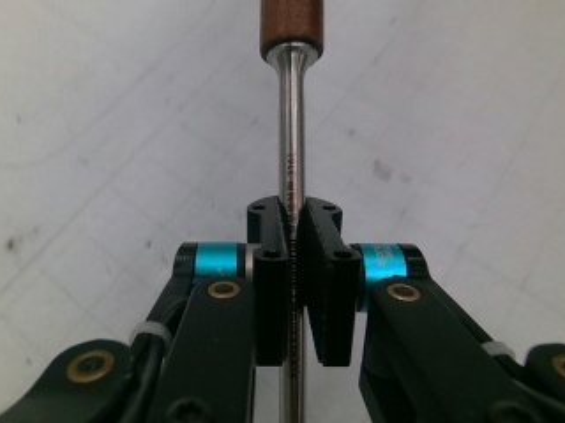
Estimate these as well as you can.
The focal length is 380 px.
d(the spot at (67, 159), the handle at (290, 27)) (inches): 4.3
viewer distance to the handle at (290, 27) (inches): 3.6
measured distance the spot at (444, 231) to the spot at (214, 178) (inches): 3.5
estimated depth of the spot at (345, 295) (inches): 3.1
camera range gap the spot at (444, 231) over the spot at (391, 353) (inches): 3.2
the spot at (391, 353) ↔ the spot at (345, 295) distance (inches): 0.6
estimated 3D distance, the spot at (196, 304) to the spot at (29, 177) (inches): 4.8
